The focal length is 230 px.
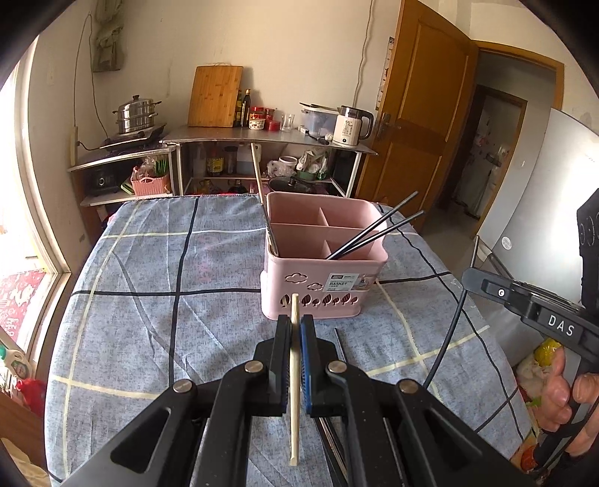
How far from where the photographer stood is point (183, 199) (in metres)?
0.494

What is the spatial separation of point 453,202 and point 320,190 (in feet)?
8.381

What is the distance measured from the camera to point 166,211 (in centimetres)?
45.4

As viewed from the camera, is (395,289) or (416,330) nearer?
(416,330)

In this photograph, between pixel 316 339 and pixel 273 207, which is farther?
pixel 273 207

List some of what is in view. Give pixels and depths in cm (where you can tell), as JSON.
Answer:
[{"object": "pink utensil basket", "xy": [324, 269], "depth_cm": 25.8}, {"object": "pale wooden chopstick", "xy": [295, 375]}, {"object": "kitchen shelf", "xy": [261, 135], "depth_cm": 113.0}, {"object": "table", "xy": [149, 299], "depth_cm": 28.7}]

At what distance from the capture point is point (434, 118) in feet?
3.811

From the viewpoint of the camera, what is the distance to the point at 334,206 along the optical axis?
1.012 feet

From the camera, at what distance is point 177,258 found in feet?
1.166

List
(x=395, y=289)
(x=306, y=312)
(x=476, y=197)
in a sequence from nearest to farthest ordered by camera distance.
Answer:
(x=306, y=312)
(x=395, y=289)
(x=476, y=197)

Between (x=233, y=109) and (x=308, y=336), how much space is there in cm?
152.3

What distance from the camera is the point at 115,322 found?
0.797 ft

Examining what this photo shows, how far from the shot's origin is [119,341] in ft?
0.739

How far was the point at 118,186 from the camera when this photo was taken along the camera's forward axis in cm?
101.1

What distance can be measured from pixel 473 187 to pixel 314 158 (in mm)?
3006

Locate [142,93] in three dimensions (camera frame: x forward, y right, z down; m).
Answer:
(0.950, -1.033, -1.126)

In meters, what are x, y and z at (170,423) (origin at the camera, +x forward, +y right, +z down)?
(0.047, -0.037, 0.047)

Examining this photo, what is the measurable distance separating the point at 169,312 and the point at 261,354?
248mm
